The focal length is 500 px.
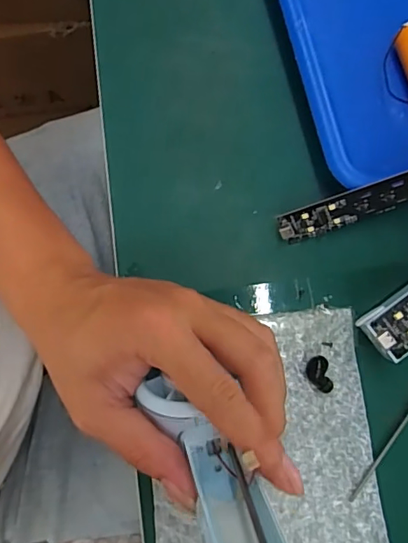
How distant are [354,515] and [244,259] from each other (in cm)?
15.4

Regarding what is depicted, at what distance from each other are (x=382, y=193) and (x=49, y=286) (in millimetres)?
187

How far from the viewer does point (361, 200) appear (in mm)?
281

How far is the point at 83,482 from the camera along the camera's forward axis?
43.3 centimetres

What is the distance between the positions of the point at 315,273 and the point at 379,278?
1.53 inches

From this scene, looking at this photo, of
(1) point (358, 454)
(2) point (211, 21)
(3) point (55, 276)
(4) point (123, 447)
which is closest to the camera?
(4) point (123, 447)

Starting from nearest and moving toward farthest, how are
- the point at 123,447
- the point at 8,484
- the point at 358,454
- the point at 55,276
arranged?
the point at 123,447 < the point at 55,276 < the point at 358,454 < the point at 8,484

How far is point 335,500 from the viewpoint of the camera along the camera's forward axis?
0.942ft

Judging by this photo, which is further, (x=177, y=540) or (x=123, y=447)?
(x=177, y=540)

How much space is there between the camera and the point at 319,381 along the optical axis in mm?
289

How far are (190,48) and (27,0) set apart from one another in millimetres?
401

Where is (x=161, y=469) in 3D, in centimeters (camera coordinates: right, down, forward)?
(-1.8, 8.4, 22.0)

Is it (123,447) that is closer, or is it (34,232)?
(123,447)

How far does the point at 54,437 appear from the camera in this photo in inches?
16.94

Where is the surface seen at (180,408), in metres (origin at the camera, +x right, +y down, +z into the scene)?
(-0.010, 0.060, 0.225)

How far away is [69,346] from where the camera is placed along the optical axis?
232mm

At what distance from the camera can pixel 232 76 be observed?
0.32 metres

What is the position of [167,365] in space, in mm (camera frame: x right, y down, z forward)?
(-15, 39, 217)

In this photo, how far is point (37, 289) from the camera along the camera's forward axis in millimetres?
258

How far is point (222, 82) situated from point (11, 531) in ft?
1.31

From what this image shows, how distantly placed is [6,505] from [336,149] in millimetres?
377

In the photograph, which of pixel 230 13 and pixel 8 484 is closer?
pixel 230 13

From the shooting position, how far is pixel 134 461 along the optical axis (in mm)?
224
